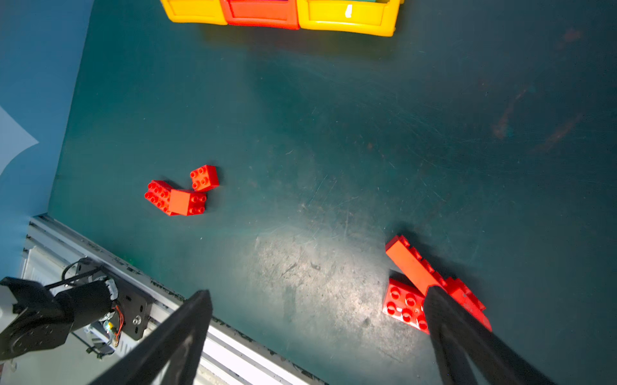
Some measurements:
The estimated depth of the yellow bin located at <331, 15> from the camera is 0.260 m.
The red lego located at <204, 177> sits 0.326 m from the camera.
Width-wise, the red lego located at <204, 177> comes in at 0.039 m.
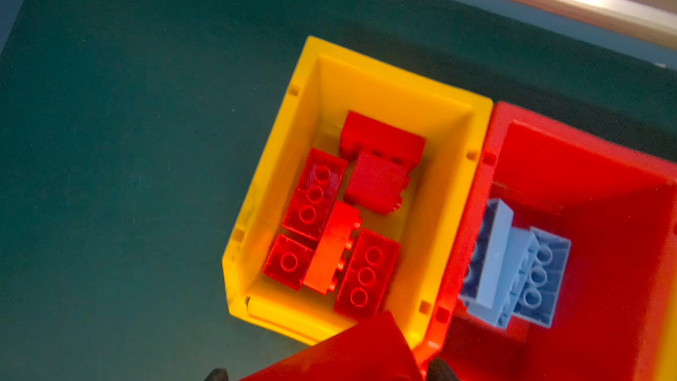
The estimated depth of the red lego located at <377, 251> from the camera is 0.204 m.
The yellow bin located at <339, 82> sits 0.187 m from the camera.
